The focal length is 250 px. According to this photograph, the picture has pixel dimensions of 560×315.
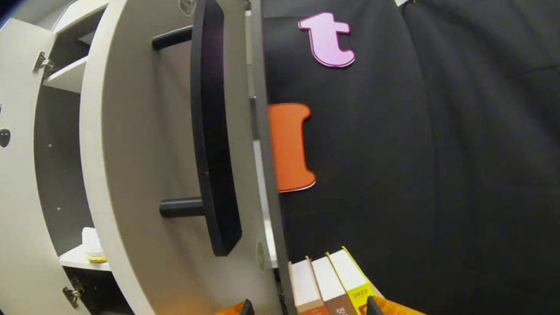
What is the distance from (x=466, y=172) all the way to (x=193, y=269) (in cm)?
91.8

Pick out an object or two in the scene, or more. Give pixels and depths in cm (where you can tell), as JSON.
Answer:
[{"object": "shelved shoe", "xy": [93, 248]}, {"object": "black cloth wall", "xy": [503, 157], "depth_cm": 57.0}, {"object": "long dark bar handle", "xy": [213, 125]}]

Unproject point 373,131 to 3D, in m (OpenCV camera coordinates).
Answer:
(0.332, -0.114, 0.847)

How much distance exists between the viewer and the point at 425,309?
75.0 centimetres

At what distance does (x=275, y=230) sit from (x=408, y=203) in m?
0.671

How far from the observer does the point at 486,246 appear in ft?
1.947

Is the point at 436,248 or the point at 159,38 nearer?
the point at 159,38

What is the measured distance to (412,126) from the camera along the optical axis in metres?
0.840

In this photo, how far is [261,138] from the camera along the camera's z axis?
360mm

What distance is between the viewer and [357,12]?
91.4 centimetres

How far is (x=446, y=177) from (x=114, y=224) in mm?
982

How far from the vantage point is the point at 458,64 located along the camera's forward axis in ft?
2.312

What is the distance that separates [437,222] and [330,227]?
0.435 metres

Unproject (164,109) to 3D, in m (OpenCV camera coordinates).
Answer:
(-0.066, -0.033, 0.130)

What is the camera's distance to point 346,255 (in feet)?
1.638

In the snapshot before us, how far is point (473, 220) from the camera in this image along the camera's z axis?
65.7 cm
